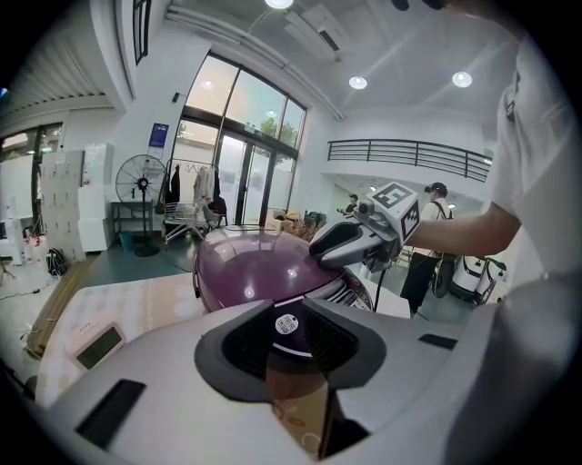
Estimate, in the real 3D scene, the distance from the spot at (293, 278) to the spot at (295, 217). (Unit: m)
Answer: 4.21
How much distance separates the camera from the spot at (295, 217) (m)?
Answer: 4.34
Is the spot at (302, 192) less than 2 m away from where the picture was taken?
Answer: No.
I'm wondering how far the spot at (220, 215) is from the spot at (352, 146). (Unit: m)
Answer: 4.79
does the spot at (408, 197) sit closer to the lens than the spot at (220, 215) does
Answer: Yes.
